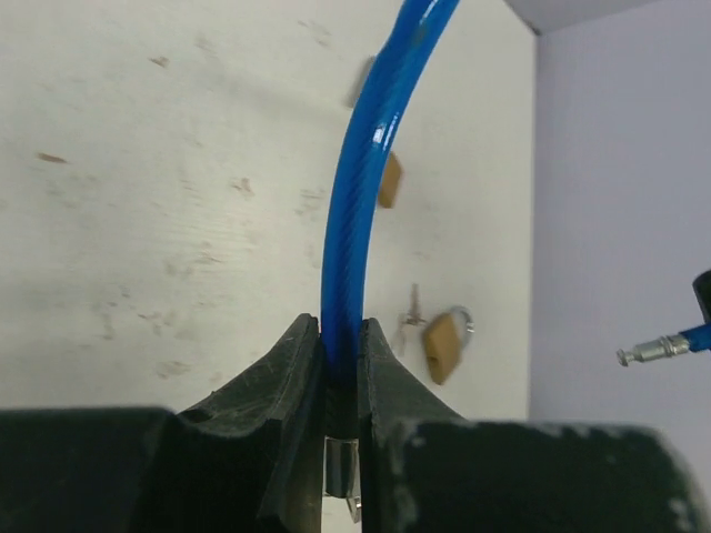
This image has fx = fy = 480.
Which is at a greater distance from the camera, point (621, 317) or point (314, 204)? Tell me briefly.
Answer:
Point (621, 317), by depth.
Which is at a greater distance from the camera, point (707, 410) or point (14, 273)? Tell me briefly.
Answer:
Point (707, 410), by depth.
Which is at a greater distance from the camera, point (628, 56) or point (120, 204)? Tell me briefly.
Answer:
Point (628, 56), by depth.
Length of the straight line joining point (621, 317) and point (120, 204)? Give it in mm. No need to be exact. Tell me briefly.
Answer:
Looks like 745 mm.
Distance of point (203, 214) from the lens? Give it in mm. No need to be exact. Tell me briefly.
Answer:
It's roughly 324 mm from the lens.
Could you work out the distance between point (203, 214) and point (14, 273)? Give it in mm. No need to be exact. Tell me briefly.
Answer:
Somewhere around 115 mm.
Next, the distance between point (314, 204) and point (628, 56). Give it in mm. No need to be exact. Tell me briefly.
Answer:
approx 662 mm
